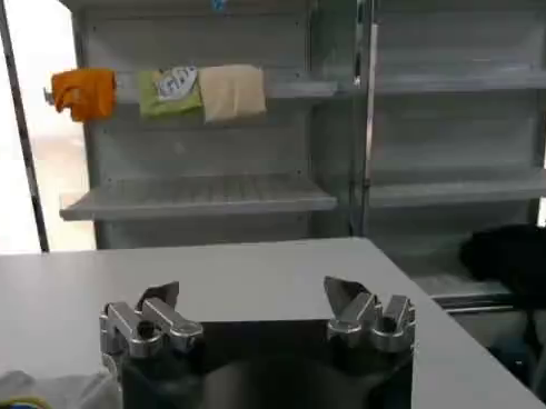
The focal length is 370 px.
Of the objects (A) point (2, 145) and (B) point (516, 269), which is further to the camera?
(A) point (2, 145)

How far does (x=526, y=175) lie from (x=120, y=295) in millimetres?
1626

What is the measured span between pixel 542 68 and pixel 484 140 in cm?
36.6

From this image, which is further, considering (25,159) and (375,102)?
(375,102)

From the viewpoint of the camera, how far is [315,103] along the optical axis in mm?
1476

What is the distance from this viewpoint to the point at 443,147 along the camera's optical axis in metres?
1.64

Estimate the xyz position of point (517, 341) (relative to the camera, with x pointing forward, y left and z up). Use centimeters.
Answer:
(127.6, -81.5, -46.0)

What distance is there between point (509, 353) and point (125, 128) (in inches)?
63.76

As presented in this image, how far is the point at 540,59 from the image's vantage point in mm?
1626

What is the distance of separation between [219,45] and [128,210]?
2.473ft

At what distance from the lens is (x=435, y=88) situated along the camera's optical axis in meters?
1.20

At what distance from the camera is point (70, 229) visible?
1.73 metres

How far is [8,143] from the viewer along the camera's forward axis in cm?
164.1

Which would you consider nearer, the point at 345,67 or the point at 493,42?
the point at 345,67

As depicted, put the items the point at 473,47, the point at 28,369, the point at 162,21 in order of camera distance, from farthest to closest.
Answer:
the point at 473,47 > the point at 162,21 > the point at 28,369

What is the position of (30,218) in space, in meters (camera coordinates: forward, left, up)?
(1.733, 1.206, -0.069)

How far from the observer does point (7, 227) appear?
1.74 m

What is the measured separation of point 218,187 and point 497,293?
104.8 centimetres

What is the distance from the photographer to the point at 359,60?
1028 millimetres

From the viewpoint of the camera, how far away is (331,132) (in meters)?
1.31

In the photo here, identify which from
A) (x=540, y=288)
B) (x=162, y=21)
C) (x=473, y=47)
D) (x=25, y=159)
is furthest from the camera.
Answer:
(x=473, y=47)

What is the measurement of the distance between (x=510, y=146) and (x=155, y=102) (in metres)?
1.50

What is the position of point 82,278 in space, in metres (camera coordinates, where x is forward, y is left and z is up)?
(0.548, 0.296, -0.115)
